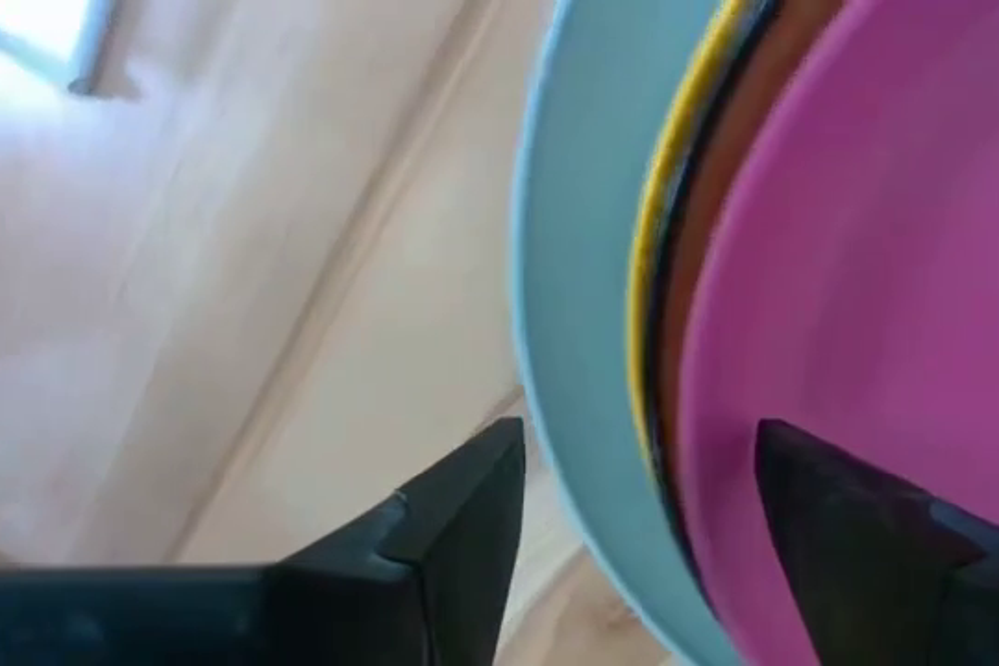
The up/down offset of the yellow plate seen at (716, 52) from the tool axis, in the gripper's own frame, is 0.065 meters up.
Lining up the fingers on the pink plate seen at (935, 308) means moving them 0.050 meters to the right and 0.025 meters up.
